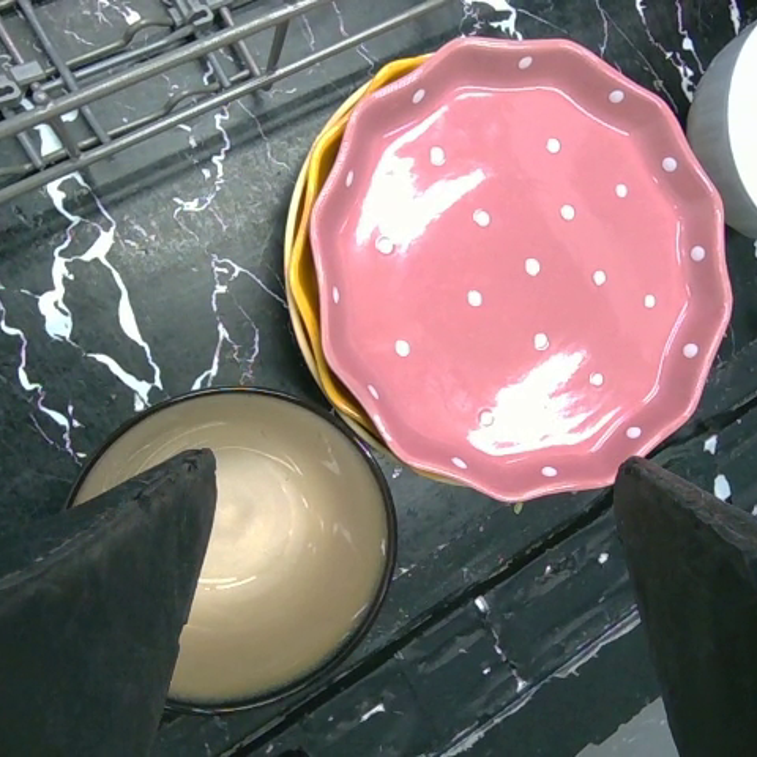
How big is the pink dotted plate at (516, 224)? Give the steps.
Actual span ≈ 19.1 cm
Edge pixels: (496, 41), (546, 493)
Span in the image = sqrt((546 - 496)^2 + (493 - 41)^2) = 455 px
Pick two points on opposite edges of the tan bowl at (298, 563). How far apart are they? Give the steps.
Actual span ≈ 12.1 cm
Edge pixels: (178, 397), (322, 676)
Span in the image = sqrt((322 - 178)^2 + (676 - 397)^2) = 314 px
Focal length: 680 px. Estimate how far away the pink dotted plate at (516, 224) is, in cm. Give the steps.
Distance = focal length * actual span / span in the image = 680 * 19.1 / 455 = 28.5 cm
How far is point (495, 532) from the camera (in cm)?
36.4
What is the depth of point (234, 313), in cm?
31.0
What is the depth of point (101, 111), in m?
0.286
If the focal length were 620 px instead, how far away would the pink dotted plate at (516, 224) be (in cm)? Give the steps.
Distance = focal length * actual span / span in the image = 620 * 19.1 / 455 = 26.0 cm
